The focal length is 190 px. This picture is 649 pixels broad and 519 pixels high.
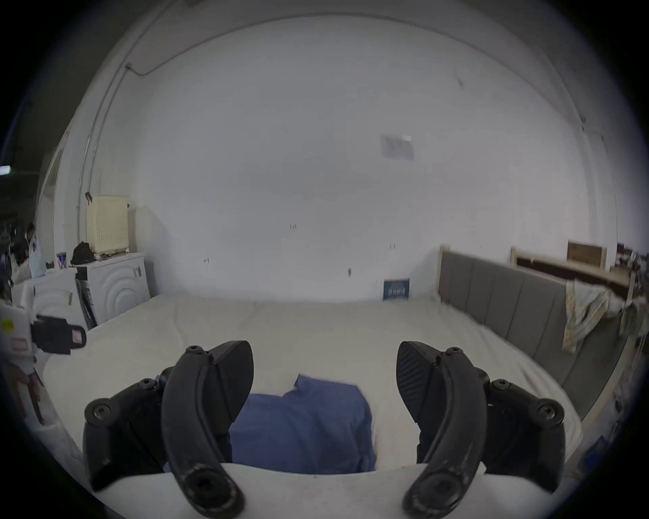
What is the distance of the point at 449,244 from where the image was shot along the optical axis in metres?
1.144

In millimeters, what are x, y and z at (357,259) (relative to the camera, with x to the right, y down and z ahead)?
(205, -1, 1170)

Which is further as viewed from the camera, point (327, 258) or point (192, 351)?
point (327, 258)

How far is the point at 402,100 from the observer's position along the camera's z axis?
3.238 ft

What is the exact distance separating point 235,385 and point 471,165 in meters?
1.686

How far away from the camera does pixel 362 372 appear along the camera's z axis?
20.79 inches

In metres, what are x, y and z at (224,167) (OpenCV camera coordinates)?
(-0.677, -0.625, 1.094)

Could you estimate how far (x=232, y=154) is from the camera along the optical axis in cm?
108.0

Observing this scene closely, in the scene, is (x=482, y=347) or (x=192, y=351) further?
(x=482, y=347)

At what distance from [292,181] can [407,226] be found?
0.771 m

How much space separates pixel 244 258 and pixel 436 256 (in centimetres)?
127.1

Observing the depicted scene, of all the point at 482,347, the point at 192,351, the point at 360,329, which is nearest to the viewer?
the point at 192,351

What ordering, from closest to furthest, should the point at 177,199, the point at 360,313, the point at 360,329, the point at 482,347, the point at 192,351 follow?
1. the point at 192,351
2. the point at 482,347
3. the point at 360,329
4. the point at 360,313
5. the point at 177,199

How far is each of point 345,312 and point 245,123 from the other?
1.387 metres

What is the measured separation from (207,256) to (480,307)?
1.628 m

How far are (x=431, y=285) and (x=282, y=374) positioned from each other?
1.102m

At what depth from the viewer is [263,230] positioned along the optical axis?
115.3cm

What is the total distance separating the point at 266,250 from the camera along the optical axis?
117.0 centimetres

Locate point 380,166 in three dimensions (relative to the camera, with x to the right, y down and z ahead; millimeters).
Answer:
(348, -585, 1080)

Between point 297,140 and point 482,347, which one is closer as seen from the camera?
point 482,347

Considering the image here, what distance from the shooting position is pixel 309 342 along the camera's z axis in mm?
706

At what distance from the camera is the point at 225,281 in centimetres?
120.8

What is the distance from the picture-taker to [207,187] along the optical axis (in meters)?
1.116
